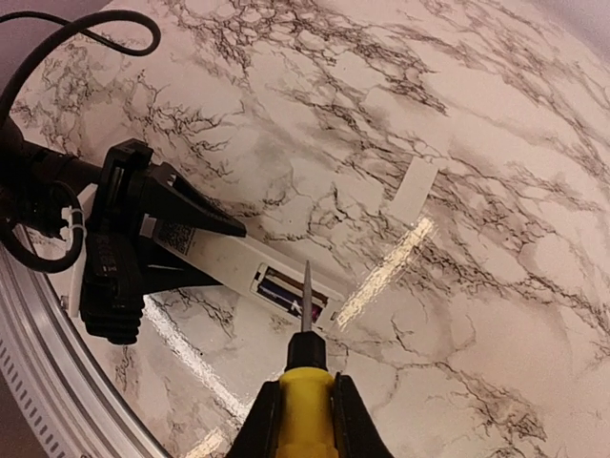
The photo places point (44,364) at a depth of 23.5 centimeters.
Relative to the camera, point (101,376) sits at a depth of 23.0 centimeters.
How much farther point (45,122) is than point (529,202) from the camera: 8.6 centimeters.
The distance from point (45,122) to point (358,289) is 43.0 centimeters.
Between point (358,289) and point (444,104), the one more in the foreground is point (358,289).
